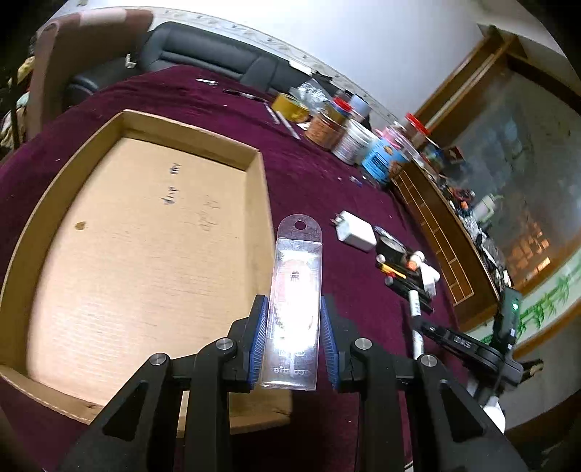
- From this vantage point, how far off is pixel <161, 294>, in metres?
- Roughly 0.145 metres
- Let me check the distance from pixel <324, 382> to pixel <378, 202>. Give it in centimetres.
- Roughly 45.4 centimetres
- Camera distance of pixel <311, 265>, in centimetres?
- Roughly 13.4 centimetres
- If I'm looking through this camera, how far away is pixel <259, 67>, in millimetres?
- Roughly 1064 millimetres
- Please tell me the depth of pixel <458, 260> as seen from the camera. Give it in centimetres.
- Roughly 86.8 centimetres
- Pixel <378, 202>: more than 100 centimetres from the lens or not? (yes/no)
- No
